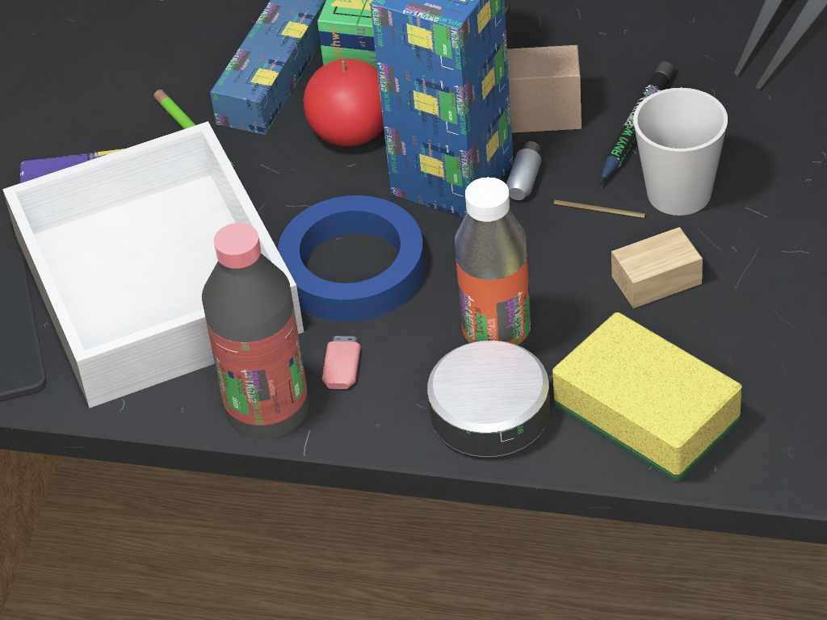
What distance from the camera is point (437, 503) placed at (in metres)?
2.555

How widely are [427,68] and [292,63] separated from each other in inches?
8.98

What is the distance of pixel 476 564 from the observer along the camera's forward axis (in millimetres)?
2493

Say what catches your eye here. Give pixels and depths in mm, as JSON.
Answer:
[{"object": "plug", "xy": [524, 171], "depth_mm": 1765}, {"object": "bottle", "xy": [493, 267], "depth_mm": 1585}]

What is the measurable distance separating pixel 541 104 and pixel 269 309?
364mm

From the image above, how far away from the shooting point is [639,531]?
98.73 inches

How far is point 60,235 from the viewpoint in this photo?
177.9 cm

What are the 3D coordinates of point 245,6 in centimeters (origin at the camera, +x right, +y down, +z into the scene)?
(-14.3, -25.8, 195.6)

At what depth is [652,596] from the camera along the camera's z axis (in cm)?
244.8

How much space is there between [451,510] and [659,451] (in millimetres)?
998

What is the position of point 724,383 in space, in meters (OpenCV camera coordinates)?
(0.214, 0.051, 1.580)

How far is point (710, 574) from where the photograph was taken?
8.077 ft

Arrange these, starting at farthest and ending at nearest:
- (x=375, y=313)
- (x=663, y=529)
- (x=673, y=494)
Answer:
(x=663, y=529) → (x=375, y=313) → (x=673, y=494)

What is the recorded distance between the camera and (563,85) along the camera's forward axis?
1788mm

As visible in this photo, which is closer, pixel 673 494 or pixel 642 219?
pixel 673 494

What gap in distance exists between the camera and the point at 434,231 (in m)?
1.756

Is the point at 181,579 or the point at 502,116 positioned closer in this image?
the point at 502,116

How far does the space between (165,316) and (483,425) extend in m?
0.279
